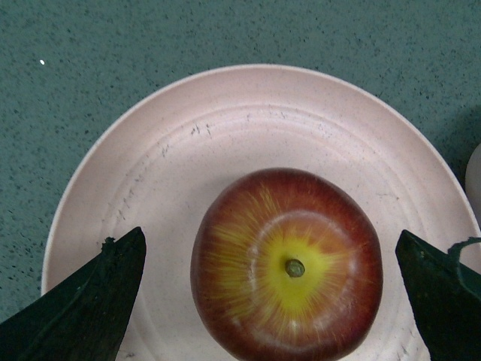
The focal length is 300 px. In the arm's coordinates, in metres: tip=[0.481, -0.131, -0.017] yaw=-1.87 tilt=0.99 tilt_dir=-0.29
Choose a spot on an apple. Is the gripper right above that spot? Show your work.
Apple: at (286, 266)
Going straight down, the gripper lands at: (270, 240)
Gap right in the picture ≈ 0.006 m
Gap up in the picture ≈ -0.009 m
Picture right, in the arm's axes = (cos(yaw), sin(yaw)) = (cos(-1.87), sin(-1.87)) = (-0.295, -0.956)
Picture up, in the arm's axes = (-sin(yaw), cos(yaw)) = (0.956, -0.295)
Move = gap right × picture right + gap up × picture up = 0.006 × (-0.295, -0.956) + (-0.009) × (0.956, -0.295) = (-0.010, -0.003) m
New position = tip + move = (0.481, -0.131) + (-0.010, -0.003) = (0.471, -0.134) m
Distance to move = √((-0.010)² + (-0.003)²) = 0.010 m
Lined up (within 0.02 m)? 0.010 < 0.02, so yes
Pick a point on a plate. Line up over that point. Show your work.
Plate: at (221, 124)
Going straight down, the gripper lands at: (270, 240)
Gap right in the picture ≈ -0.022 m
Gap up in the picture ≈ 0.089 m
Picture right, in the arm's axes = (cos(yaw), sin(yaw)) = (cos(-1.87), sin(-1.87)) = (-0.295, -0.956)
Picture up, in the arm's axes = (-sin(yaw), cos(yaw)) = (0.956, -0.295)
Move = gap right × picture right + gap up × picture up = -0.022 × (-0.295, -0.956) + 0.089 × (0.956, -0.295) = (0.092, -0.005) m
New position = tip + move = (0.481, -0.131) + (0.092, -0.005) = (0.573, -0.136) m
Distance to move = √(0.092² + (-0.005)²) = 0.092 m
Lined up before the move (within 0.02 m)? 0.092 ≥ 0.02, so no
